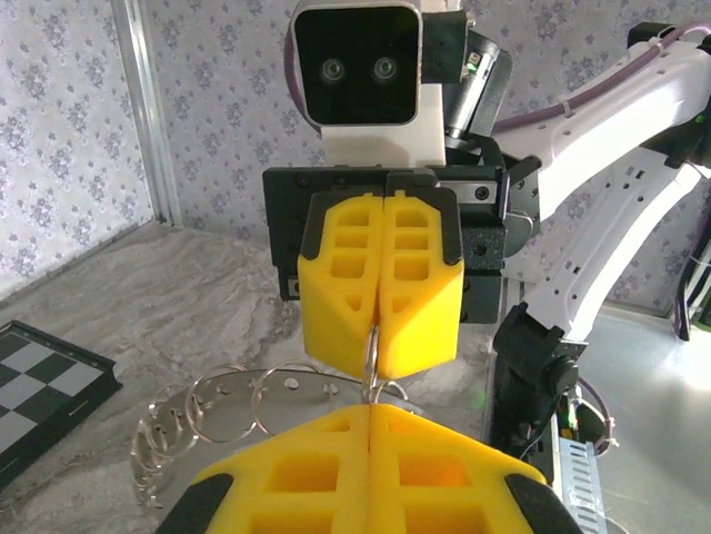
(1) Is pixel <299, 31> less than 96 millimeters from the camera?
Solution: No
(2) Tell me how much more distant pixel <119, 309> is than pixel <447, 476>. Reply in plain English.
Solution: It's 594 millimeters farther away.
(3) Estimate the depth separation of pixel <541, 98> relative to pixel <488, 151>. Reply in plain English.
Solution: 392 millimeters more distance.
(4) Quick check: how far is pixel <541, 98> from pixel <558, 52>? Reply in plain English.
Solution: Roughly 64 millimeters.
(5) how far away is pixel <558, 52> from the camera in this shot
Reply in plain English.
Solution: Pixel <558, 52> sits about 619 millimeters away.
